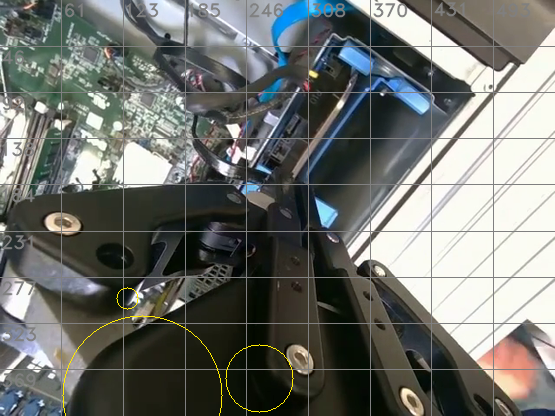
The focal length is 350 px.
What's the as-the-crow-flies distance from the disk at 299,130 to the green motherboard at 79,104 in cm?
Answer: 24.3 cm
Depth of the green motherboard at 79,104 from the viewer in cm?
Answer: 31.2 cm
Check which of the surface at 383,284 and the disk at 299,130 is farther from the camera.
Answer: The disk at 299,130
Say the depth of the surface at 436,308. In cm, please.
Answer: 39.0 cm
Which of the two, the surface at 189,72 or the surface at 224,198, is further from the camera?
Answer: The surface at 189,72
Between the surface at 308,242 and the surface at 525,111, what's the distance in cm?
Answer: 29.0 cm
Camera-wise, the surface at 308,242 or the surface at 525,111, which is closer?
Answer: The surface at 308,242
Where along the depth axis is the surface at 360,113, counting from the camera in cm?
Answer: 29.8 cm
